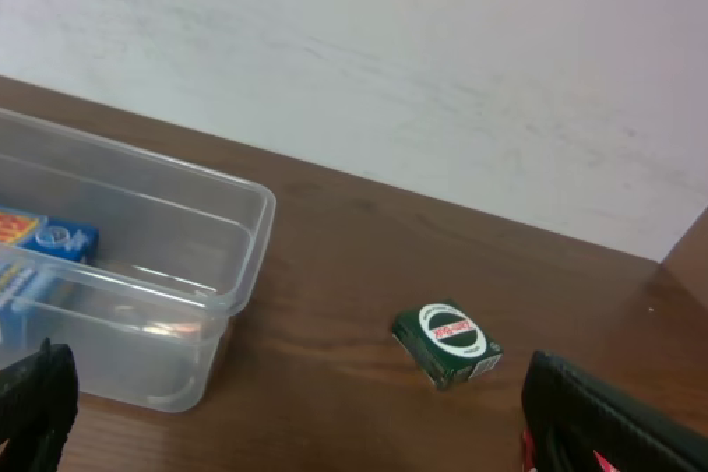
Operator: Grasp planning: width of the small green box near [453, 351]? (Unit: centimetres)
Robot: I'd estimate 6.2 cm.
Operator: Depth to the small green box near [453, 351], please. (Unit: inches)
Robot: Depth: 13.2 in.
